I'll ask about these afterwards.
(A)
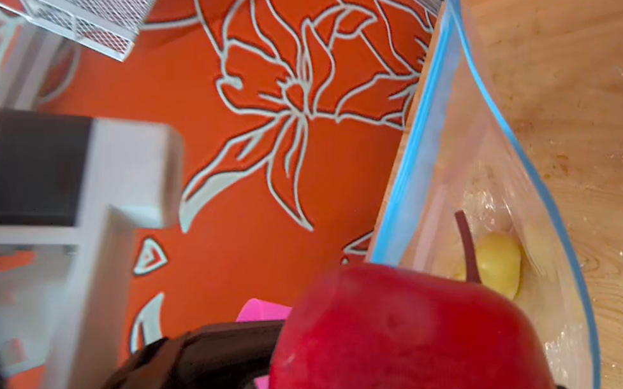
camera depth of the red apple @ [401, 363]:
2.8 inches.
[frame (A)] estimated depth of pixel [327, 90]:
25.4 inches.
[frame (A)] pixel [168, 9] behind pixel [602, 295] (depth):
10.2 inches.
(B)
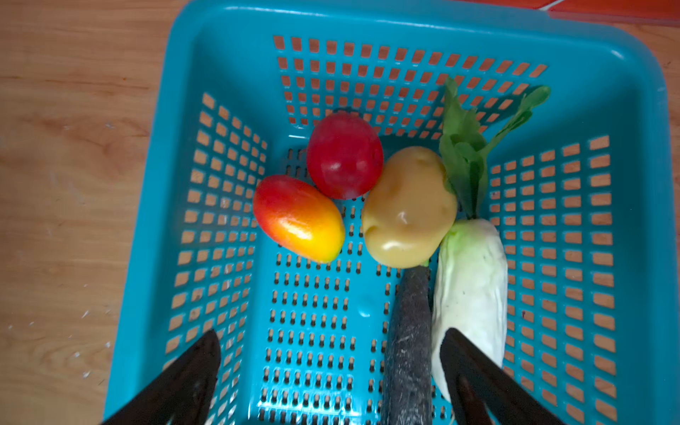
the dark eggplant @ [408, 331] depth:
7.3 inches.
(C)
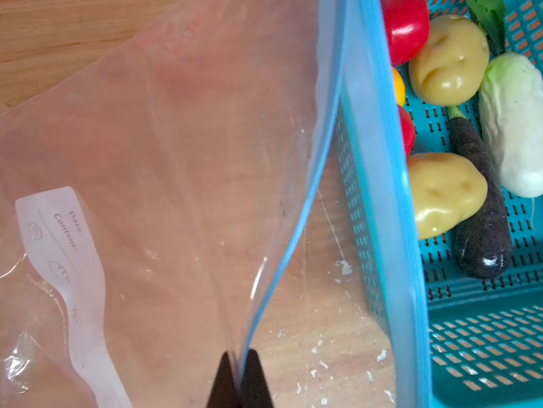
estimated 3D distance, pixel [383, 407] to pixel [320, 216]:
6.5 inches.
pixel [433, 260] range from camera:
12.2 inches.
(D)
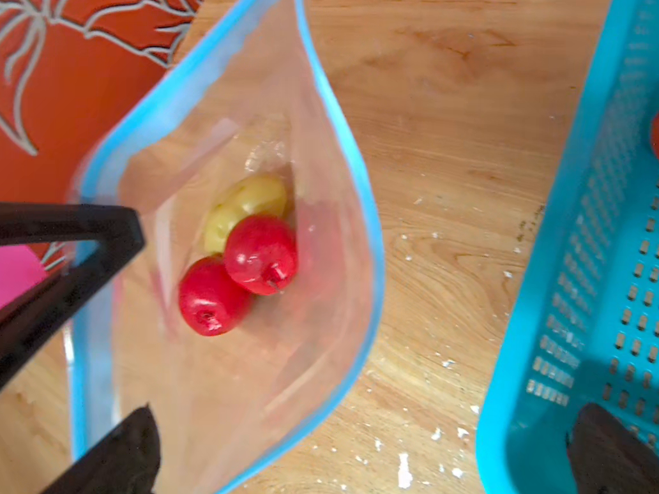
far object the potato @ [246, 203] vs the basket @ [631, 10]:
The potato.
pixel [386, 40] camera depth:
16.9 inches.
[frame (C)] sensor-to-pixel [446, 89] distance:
11.8 inches.
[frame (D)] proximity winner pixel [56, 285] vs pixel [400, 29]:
Pixel [56, 285].
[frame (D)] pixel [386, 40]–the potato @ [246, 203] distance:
8.5 inches.
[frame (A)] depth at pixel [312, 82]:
25.0 inches.
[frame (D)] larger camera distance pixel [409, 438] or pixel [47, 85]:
Pixel [47, 85].
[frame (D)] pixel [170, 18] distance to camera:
25.2 inches.
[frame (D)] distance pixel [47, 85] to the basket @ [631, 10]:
24.7 inches.
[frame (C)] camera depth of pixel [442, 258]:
12.3 inches.
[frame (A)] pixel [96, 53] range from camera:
21.3 inches.
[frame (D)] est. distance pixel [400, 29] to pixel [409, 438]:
14.1 inches.
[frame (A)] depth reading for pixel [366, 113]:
26.4 inches.
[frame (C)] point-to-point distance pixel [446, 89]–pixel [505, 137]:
2.8 inches.
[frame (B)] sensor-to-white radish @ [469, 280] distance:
6.7 inches.
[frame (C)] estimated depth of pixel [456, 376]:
8.5 inches.
